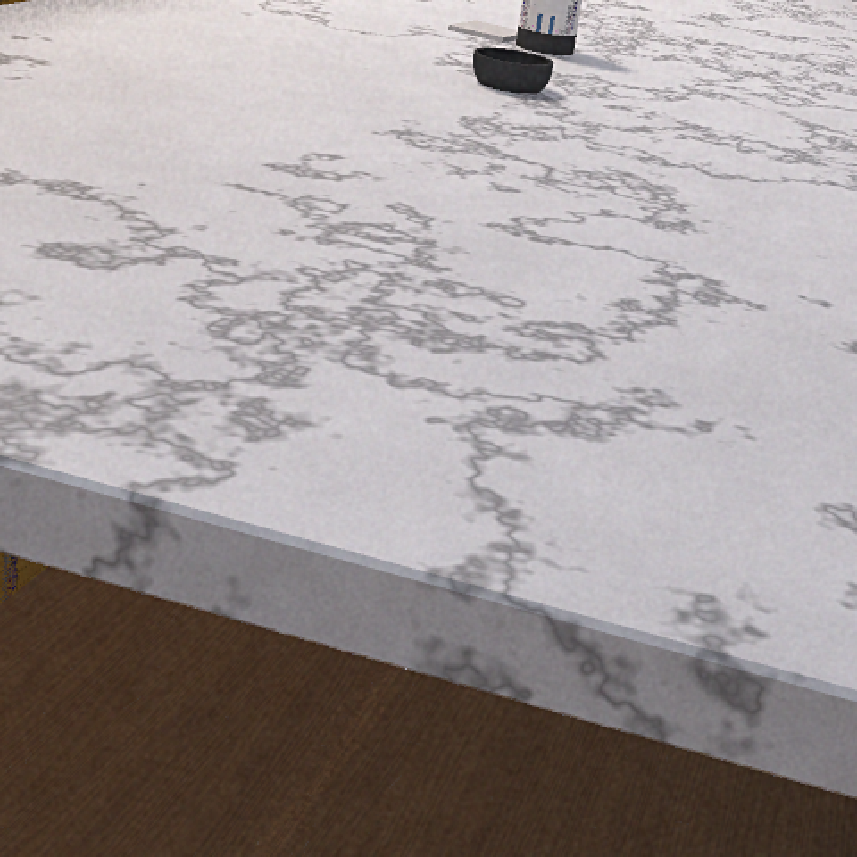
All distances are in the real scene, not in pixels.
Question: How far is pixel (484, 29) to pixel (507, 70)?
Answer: Approx. 22.2 centimetres.

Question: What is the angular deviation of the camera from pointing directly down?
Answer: Approx. 66 deg.

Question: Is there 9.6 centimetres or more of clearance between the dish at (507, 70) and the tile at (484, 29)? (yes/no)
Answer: Yes.

